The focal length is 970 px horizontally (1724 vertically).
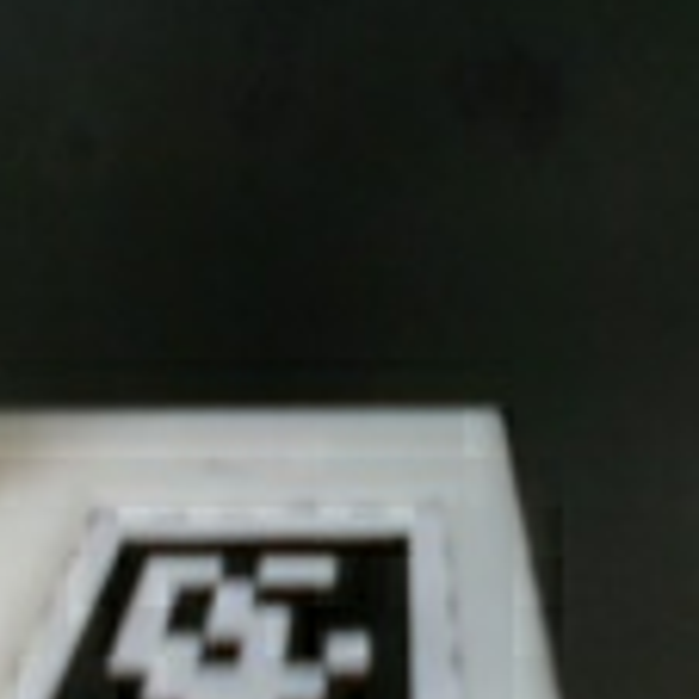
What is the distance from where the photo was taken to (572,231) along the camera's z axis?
0.417 ft

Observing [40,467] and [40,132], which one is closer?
[40,467]

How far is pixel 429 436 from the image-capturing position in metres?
0.079

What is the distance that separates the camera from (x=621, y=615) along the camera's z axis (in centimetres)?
13.5

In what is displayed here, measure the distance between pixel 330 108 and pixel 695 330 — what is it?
51 mm

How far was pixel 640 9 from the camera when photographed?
12.3 centimetres

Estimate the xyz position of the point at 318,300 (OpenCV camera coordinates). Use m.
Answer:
(-0.004, -0.004, 0.130)

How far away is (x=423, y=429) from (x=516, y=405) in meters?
0.054

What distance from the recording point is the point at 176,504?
7.1cm

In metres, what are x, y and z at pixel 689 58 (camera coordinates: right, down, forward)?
(0.043, -0.020, 0.123)

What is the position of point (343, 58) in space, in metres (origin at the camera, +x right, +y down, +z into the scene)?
(-0.001, -0.021, 0.125)

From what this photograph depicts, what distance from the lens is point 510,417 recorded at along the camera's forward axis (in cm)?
13.2

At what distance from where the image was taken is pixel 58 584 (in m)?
0.062

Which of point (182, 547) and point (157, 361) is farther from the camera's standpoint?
point (157, 361)

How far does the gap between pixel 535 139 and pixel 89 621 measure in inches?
3.19

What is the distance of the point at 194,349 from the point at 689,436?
67mm

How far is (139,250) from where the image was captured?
0.130 metres

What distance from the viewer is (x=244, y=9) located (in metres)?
0.125

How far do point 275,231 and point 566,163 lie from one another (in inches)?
1.50
